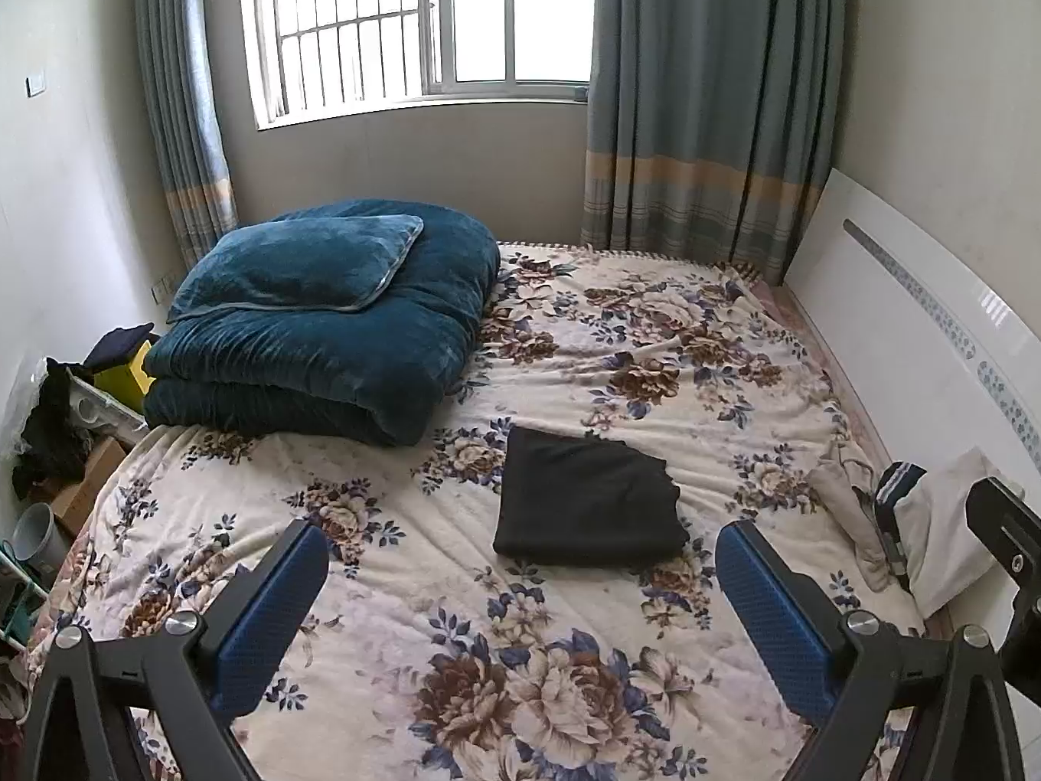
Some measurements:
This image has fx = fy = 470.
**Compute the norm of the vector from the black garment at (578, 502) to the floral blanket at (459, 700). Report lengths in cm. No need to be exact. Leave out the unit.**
37

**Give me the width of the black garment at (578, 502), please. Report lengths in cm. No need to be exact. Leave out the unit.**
30

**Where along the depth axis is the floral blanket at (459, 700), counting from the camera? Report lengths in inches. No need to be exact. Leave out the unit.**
20

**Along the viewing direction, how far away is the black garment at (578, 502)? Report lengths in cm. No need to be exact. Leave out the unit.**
75

